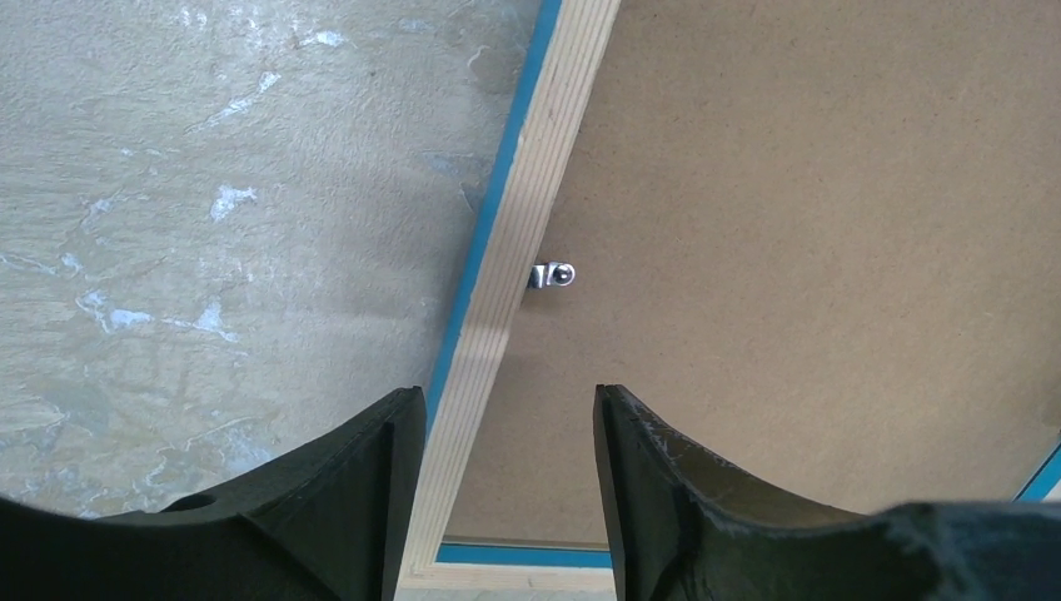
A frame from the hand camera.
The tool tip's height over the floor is 35 mm.
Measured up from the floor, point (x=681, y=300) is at 0 mm.
